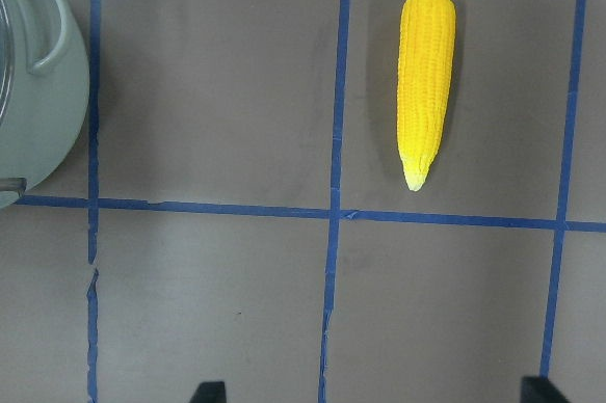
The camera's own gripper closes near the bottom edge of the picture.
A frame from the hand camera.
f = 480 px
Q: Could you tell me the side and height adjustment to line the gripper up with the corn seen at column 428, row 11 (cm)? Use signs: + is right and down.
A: [7.0, -21.3]
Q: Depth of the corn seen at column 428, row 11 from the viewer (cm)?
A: 43.7
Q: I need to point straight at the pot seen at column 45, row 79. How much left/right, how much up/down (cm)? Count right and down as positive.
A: [-23.6, -14.0]
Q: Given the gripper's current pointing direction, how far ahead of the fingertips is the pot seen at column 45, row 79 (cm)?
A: 22.1
